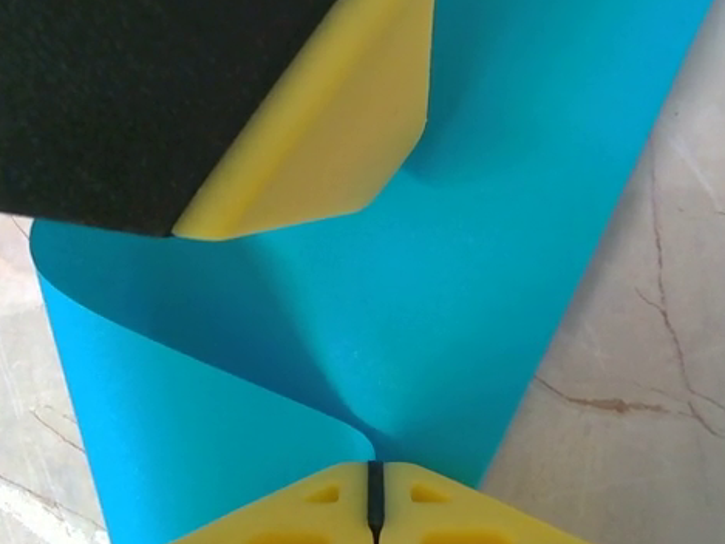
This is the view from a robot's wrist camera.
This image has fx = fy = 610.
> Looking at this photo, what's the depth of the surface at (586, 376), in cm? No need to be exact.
9 cm.
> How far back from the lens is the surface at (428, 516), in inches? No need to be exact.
3 in.
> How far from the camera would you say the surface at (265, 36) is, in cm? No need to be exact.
5 cm.
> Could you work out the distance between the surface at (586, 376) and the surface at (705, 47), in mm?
49 mm.
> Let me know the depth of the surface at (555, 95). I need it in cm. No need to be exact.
9 cm.
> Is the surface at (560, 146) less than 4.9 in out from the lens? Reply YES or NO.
YES.
